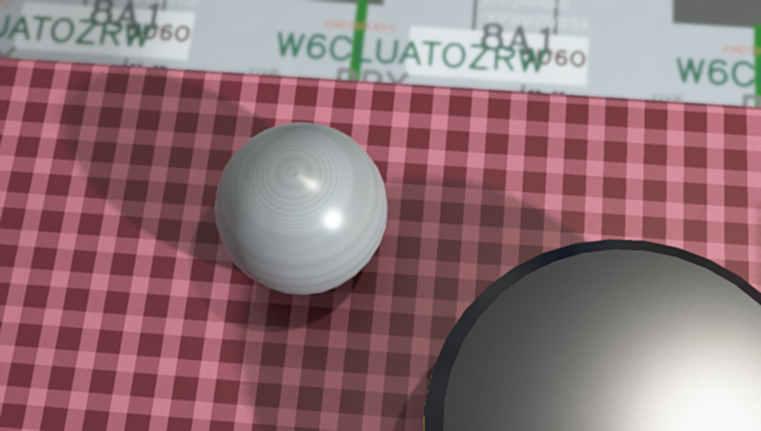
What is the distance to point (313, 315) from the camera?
1.068 ft

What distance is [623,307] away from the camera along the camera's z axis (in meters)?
0.287

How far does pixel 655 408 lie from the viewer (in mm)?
278

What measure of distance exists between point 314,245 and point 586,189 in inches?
3.04

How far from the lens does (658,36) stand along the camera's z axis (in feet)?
4.296

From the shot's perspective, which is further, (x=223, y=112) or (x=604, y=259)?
(x=223, y=112)

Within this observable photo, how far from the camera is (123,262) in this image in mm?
332

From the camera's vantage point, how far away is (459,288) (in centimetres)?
32.7

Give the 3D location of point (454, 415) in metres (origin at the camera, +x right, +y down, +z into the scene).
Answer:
(0.015, 0.041, 0.279)

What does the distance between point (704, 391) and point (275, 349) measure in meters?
0.101

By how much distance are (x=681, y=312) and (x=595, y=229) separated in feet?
0.164

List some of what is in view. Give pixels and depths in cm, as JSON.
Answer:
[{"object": "ball", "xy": [301, 207], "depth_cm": 29.5}]

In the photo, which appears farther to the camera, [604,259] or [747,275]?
[747,275]

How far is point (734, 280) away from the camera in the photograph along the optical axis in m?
0.290

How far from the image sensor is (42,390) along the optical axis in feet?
1.052

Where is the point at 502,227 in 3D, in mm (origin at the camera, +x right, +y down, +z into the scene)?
(30, 3, 333)

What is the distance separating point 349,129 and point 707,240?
93 millimetres

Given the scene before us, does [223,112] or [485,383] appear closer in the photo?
[485,383]
